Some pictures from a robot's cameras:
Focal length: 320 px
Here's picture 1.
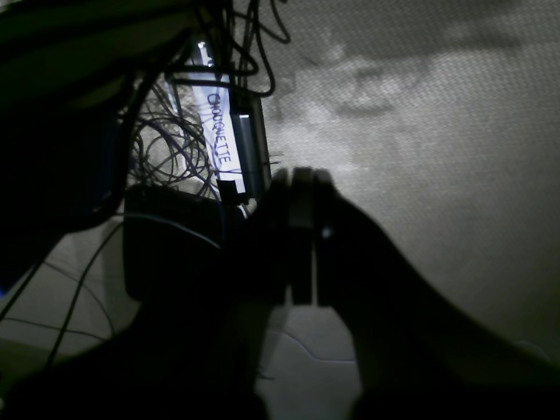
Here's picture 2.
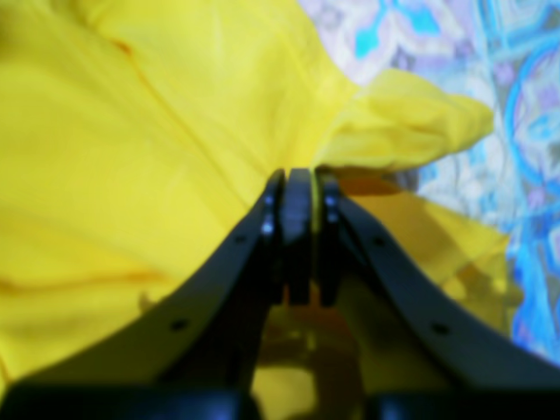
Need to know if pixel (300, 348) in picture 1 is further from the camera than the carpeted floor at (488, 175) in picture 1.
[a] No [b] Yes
b
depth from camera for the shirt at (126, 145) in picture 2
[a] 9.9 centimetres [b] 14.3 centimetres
b
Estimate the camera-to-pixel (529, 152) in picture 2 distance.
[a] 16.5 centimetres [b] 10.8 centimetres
a
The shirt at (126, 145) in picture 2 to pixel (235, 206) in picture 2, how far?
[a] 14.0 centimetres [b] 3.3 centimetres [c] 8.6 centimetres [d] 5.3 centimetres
d
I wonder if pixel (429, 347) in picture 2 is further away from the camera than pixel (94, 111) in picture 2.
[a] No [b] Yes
a
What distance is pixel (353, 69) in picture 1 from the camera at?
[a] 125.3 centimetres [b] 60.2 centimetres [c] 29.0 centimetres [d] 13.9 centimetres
b
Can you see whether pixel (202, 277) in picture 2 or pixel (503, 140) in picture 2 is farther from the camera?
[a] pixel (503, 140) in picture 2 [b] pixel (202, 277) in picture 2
a
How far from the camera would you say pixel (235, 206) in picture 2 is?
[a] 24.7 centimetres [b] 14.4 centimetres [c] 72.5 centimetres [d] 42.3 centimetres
b
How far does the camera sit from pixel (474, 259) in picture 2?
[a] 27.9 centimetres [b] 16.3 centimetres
b
